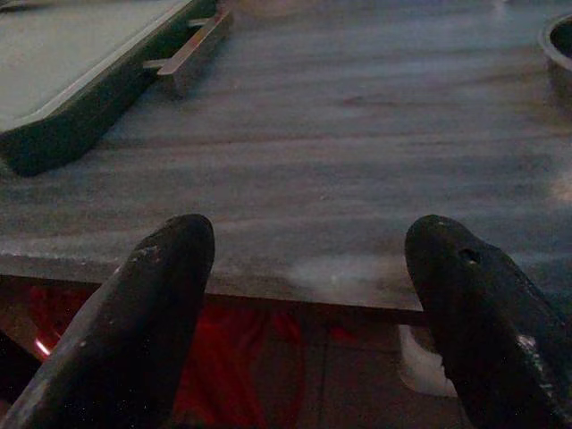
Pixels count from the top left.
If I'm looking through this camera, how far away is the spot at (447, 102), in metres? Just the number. 0.191
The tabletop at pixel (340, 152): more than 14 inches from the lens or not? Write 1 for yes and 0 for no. 0
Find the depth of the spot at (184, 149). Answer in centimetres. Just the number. 17.6
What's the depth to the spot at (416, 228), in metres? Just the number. 0.106
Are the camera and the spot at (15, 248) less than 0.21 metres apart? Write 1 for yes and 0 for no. 1
